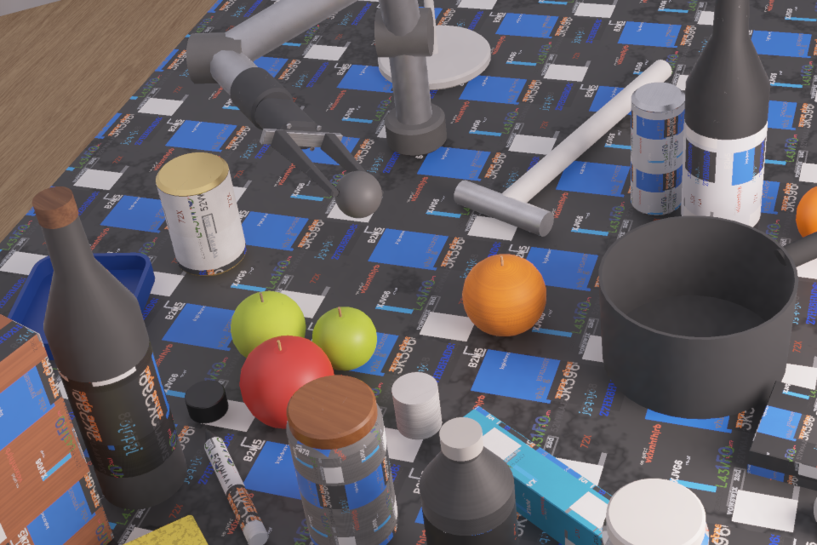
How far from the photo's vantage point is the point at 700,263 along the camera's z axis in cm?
125.3

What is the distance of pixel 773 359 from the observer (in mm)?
1139

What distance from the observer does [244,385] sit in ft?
3.827

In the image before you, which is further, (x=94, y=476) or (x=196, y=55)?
(x=196, y=55)

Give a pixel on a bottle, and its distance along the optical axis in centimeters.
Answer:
(107, 365), 104.0 centimeters

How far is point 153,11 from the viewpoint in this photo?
347.7 cm

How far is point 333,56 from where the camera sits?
1.715 metres

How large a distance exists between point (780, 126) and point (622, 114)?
6.90 inches

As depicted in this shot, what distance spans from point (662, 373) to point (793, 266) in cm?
15.0

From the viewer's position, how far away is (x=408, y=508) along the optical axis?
1.111m

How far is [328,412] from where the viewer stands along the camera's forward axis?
1.006 meters

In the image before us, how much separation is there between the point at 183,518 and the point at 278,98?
0.438 metres

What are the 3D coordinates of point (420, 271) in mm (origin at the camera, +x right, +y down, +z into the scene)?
(13, -1, 1354)

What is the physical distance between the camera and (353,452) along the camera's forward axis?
3.274 feet

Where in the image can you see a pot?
[699,300]

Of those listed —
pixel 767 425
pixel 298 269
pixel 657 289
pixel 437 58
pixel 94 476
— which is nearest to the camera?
pixel 767 425

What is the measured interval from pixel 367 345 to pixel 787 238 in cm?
44.3

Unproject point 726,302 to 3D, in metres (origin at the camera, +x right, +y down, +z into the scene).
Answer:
(0.301, 0.029, 1.264)

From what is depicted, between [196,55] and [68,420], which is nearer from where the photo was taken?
[68,420]
